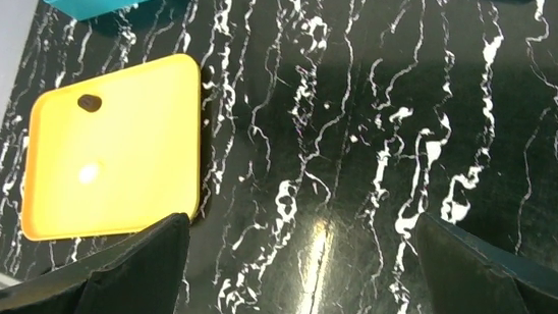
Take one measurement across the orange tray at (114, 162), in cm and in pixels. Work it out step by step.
Physical size ~ 22.4 cm
Edge pixels: (110, 73), (110, 234)
Apparent size = 234 - 73 = 161 px
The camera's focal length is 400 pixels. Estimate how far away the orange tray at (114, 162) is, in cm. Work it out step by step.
Depth = focal length * physical size / apparent size = 400 * 22.4 / 161 = 55.7 cm
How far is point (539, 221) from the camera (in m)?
0.336
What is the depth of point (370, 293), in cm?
37.9
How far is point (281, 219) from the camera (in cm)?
42.7
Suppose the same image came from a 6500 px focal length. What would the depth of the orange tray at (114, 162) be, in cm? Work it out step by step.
Depth = focal length * physical size / apparent size = 6500 * 22.4 / 161 = 904.3 cm
